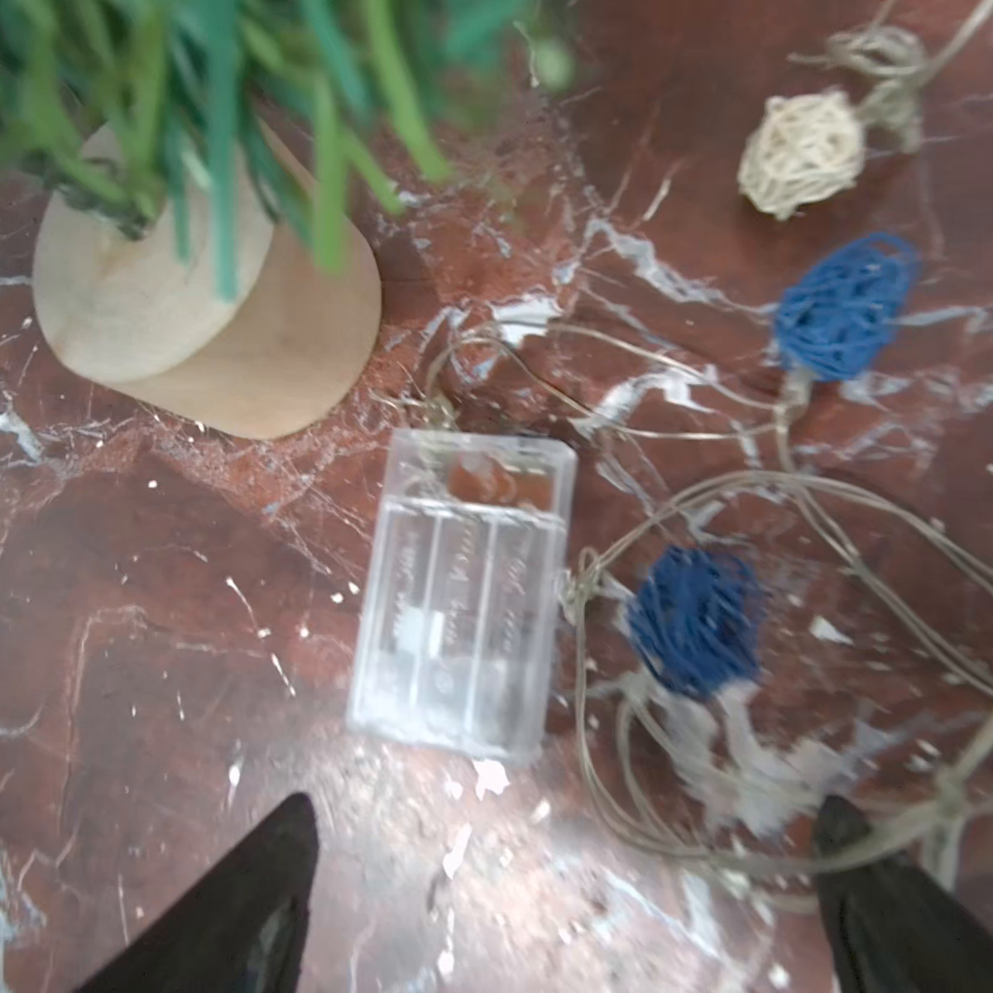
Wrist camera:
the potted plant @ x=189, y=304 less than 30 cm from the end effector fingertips yes
